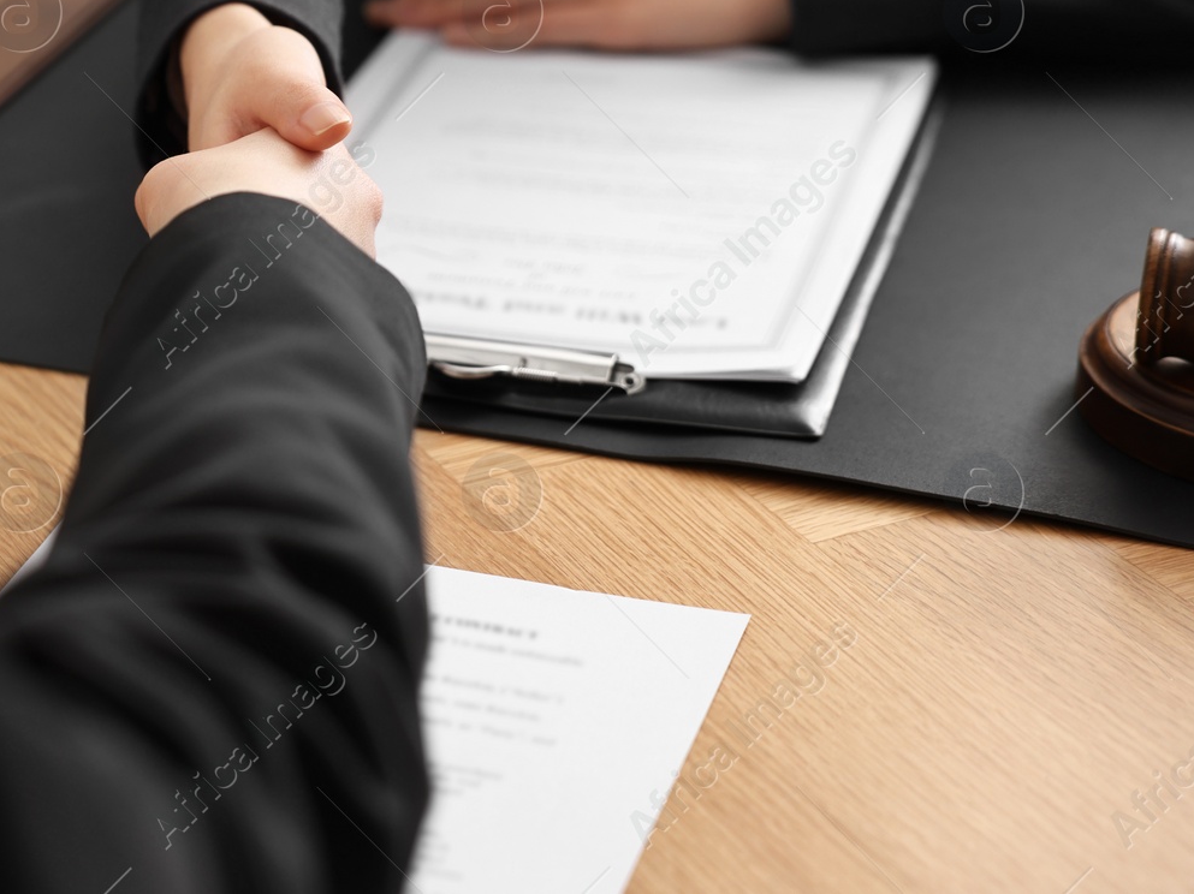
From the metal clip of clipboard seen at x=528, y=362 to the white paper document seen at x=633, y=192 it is 126 millimetres.
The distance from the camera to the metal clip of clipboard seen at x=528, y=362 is 884 millimetres.
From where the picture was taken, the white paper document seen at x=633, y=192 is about 980 millimetres away.
